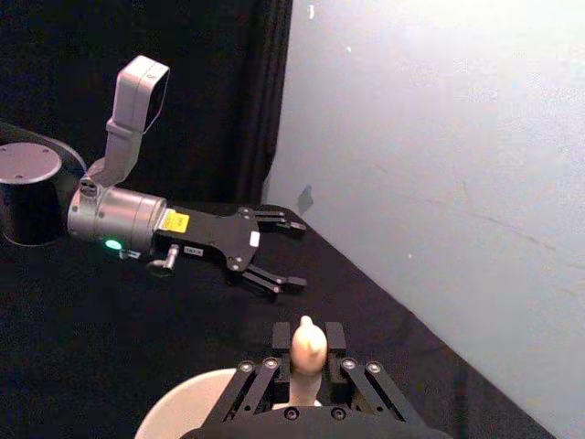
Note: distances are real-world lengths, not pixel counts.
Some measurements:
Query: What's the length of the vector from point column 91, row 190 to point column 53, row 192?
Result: 34 millimetres
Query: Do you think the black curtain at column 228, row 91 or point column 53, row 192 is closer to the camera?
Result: Point column 53, row 192
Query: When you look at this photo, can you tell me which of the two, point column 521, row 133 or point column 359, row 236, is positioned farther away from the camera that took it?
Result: Point column 359, row 236
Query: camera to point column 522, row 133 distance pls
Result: 400 millimetres
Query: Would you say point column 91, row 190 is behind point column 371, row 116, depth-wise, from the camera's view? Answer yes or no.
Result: No
